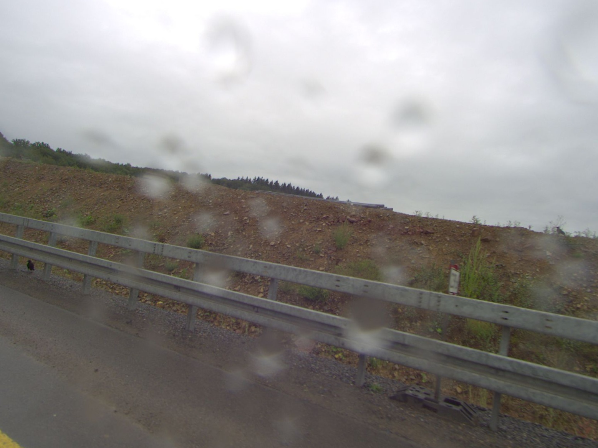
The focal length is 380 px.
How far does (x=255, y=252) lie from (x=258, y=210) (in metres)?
2.93

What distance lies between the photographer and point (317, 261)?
1148 cm

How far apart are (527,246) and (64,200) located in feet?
67.0

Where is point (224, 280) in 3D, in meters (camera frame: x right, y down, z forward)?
(-2.17, 1.61, 11.01)

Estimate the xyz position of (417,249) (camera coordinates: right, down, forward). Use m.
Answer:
(3.51, 0.74, 11.35)

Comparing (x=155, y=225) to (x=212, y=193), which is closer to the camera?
(x=155, y=225)

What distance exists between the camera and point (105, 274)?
598 cm

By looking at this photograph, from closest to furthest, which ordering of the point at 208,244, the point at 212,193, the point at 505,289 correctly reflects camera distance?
the point at 505,289 → the point at 208,244 → the point at 212,193

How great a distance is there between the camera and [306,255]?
11935mm

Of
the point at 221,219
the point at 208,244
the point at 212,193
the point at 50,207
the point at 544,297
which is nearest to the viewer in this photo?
the point at 544,297

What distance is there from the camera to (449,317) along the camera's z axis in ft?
13.0

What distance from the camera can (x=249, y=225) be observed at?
14.0m

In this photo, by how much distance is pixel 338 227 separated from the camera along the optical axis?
505 inches

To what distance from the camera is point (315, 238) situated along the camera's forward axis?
12684mm

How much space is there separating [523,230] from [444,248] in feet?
7.65

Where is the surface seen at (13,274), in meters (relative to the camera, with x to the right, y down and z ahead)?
(-5.79, 0.98, 7.53)

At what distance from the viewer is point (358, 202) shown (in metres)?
14.8

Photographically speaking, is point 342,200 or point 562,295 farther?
point 342,200

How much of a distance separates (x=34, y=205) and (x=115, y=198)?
4.69m

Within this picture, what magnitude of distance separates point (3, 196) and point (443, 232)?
2242 cm

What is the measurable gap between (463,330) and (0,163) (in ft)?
112

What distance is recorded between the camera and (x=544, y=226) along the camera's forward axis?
11.3 m
